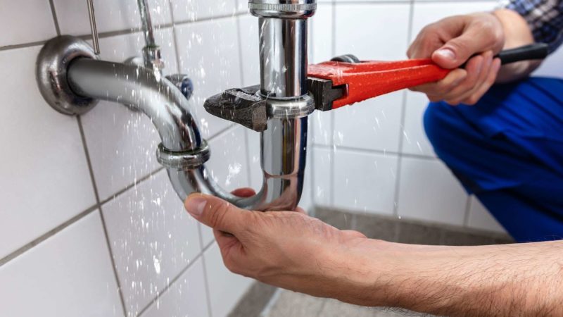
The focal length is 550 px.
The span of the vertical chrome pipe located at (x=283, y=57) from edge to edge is 0.032 meters.
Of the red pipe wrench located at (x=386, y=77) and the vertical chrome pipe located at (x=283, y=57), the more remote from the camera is the red pipe wrench.
